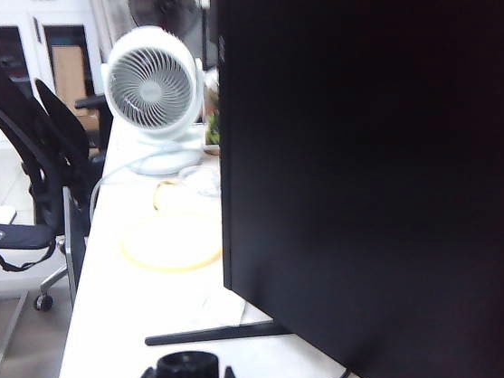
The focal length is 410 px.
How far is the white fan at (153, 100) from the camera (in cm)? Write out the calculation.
True size: about 32.5 cm
Edges: (153, 26), (153, 174)
Size in pixels = 174 - 26 = 148 px
Distance from the camera = focal length * true size / size in pixels = 410 * 32.5 / 148 = 90.0 cm
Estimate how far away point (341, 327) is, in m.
0.43
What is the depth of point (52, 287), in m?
1.72
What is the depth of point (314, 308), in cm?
44.6
